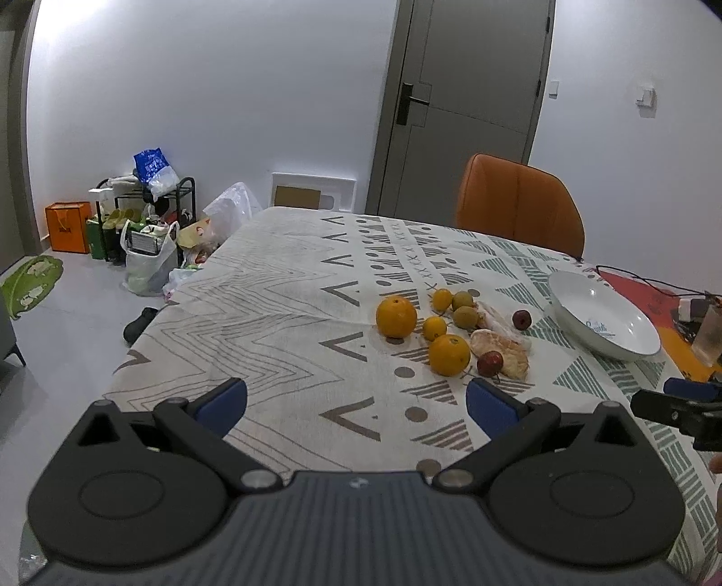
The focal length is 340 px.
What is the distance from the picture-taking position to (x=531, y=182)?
885mm

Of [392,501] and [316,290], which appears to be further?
[316,290]

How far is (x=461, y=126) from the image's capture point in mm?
1582

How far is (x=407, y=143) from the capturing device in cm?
163.9

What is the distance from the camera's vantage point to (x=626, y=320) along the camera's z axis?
41.0 cm

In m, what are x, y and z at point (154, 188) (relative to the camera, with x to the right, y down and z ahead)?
(-1.089, -0.603, 1.477)

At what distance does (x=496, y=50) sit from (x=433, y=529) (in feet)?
6.712

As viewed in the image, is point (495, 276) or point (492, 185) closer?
point (495, 276)

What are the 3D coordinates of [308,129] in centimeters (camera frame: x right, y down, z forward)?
(-26.1, -90.3, 159.2)

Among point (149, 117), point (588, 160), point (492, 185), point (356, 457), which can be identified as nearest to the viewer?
point (356, 457)

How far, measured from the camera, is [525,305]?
421 mm

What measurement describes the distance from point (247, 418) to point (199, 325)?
12.2cm

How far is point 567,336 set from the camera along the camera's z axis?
0.375m

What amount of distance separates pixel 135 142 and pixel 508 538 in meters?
2.252

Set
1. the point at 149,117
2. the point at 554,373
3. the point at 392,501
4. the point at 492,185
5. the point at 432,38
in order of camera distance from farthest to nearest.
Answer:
the point at 149,117, the point at 432,38, the point at 492,185, the point at 554,373, the point at 392,501

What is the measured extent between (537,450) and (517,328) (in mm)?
336

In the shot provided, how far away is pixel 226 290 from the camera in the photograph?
352mm

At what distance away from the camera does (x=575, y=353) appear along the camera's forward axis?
346 millimetres

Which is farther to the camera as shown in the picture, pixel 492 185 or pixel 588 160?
pixel 588 160

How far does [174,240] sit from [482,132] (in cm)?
173.8

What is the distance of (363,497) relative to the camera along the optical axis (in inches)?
2.13

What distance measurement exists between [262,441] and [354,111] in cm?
172.5

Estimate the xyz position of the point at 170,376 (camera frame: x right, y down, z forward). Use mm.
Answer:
(-153, 61, 238)
